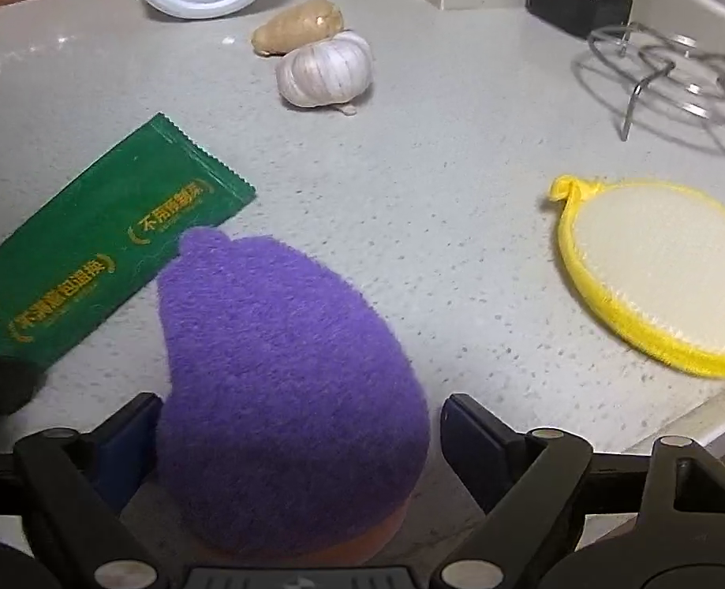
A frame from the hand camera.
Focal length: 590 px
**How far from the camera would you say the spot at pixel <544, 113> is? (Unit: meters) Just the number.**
0.34

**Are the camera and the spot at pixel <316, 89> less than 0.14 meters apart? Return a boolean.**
False

